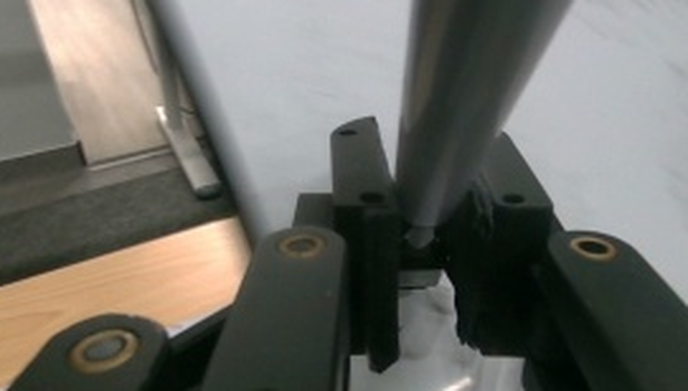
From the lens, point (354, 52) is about 14 cm away.
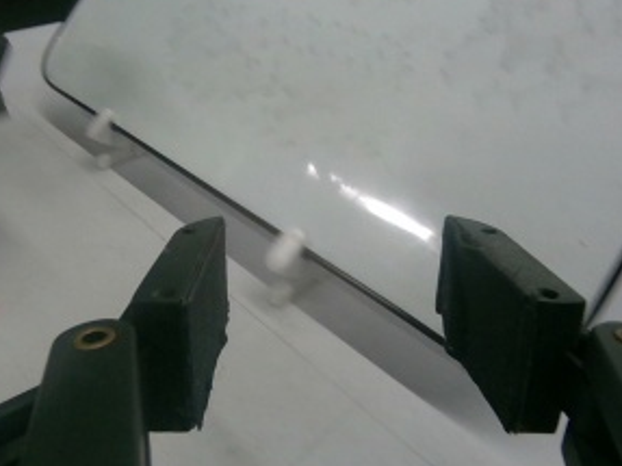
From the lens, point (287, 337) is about 22 cm away.
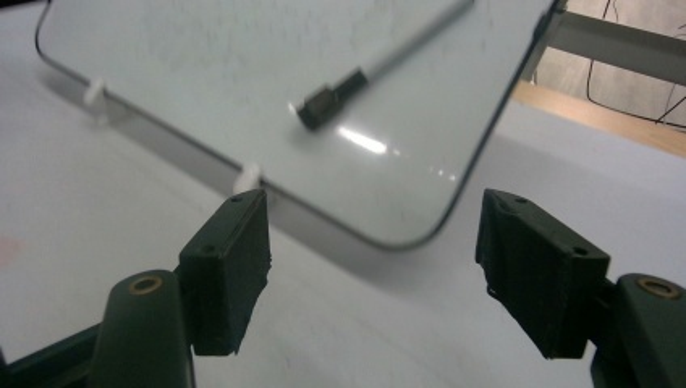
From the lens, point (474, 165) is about 19 cm away.
